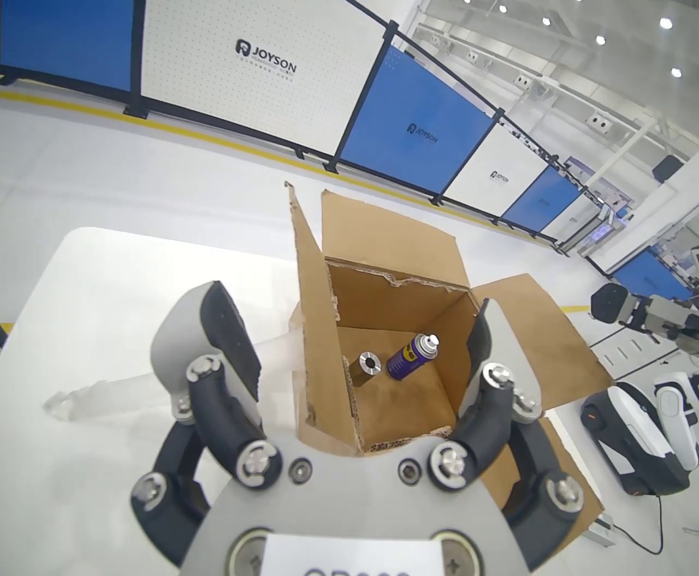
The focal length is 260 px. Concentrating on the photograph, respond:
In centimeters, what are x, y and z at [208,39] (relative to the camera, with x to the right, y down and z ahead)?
(-91.6, -156.7, 151.4)

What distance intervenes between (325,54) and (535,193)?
127.23 inches

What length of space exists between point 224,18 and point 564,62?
6.13 m

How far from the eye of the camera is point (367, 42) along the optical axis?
1.77m

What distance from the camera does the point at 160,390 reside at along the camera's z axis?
310 millimetres

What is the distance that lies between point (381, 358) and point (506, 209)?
13.035 feet

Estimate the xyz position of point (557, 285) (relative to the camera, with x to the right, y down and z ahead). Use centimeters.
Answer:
(264.9, -4.1, 332.5)

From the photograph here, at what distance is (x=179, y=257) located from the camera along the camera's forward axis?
43.8cm

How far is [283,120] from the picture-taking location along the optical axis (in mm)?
2032

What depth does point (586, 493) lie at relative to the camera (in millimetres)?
278

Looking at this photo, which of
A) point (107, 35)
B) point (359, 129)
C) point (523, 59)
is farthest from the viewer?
point (523, 59)

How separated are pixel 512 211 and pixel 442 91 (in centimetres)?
219.5

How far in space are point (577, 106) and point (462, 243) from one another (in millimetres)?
4480

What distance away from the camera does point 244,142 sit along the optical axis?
81.43 inches

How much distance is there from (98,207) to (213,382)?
159.2 centimetres

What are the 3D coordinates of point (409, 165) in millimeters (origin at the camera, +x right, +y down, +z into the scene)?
(578, -1288, 2702)

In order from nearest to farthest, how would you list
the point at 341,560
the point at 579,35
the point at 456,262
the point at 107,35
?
the point at 341,560 < the point at 456,262 < the point at 107,35 < the point at 579,35

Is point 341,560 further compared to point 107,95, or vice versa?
point 107,95

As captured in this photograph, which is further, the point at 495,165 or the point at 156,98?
the point at 495,165

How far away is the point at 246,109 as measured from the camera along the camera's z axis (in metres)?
1.89

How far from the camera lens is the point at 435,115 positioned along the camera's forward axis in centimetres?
235.1

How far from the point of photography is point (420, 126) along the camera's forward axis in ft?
7.85

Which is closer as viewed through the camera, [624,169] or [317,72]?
[317,72]
